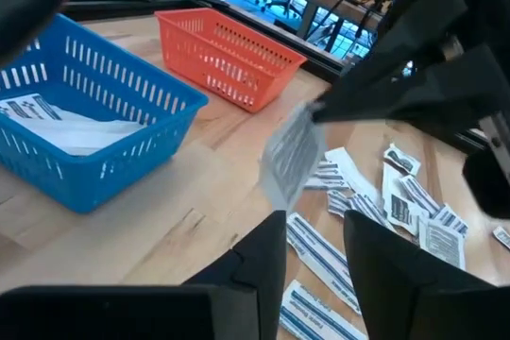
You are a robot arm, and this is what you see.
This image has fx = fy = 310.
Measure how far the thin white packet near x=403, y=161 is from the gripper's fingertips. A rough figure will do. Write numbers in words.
thirty-two centimetres
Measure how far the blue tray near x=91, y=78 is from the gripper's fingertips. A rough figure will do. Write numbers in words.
twenty-five centimetres
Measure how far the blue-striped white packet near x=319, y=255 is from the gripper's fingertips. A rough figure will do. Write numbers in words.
thirteen centimetres
